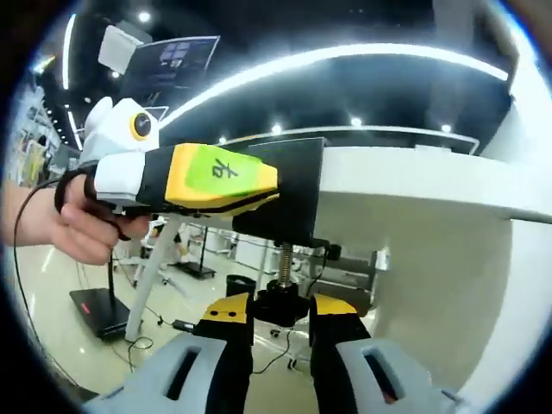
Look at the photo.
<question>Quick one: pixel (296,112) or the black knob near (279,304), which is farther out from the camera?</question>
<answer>Pixel (296,112)</answer>
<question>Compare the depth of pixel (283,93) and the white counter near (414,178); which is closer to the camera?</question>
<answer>The white counter near (414,178)</answer>
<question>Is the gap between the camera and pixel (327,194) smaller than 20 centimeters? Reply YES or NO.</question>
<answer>YES</answer>
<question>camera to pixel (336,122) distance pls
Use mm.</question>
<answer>3036 millimeters</answer>
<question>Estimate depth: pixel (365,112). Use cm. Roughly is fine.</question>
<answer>261 centimeters</answer>
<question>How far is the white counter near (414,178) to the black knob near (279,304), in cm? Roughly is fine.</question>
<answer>10 centimeters</answer>
